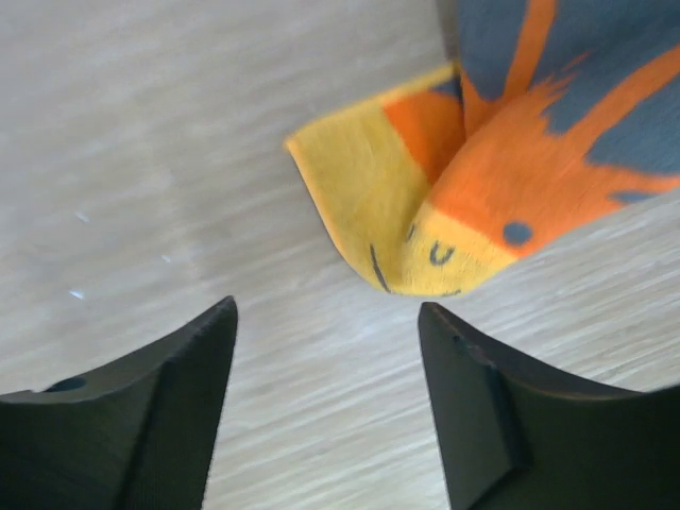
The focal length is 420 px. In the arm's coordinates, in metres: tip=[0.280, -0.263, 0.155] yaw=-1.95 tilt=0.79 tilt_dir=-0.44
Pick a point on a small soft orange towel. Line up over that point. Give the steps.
Small soft orange towel: at (449, 175)
Where the gripper would land: (322, 266)
Gap right in the picture ≈ 0.076 m
Gap up in the picture ≈ 0.058 m
Picture right, in the arm's axes = (cos(yaw), sin(yaw)) = (cos(-1.95), sin(-1.95)) = (-0.370, -0.929)
Picture up, in the arm's axes = (-sin(yaw), cos(yaw)) = (0.929, -0.370)
Move = gap right × picture right + gap up × picture up = 0.076 × (-0.370, -0.929) + 0.058 × (0.929, -0.370) = (0.026, -0.092) m
New position = tip + move = (0.280, -0.263) + (0.026, -0.092) = (0.306, -0.355) m
Length of the move = √(0.026² + (-0.092)²) = 0.096 m
Lined up before moving (within 0.02 m)? 0.096 ≥ 0.02, so no
